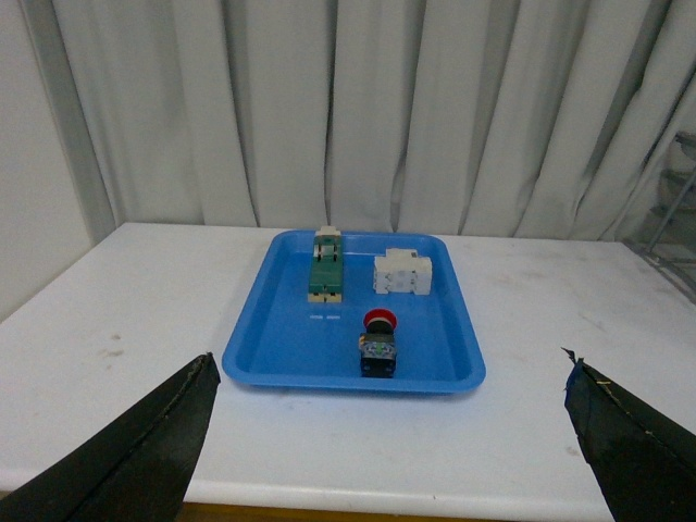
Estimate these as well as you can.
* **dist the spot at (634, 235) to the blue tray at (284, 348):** 24.4in
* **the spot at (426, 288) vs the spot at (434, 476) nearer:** the spot at (434, 476)
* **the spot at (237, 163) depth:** 27.1in
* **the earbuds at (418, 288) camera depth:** no earbuds in view
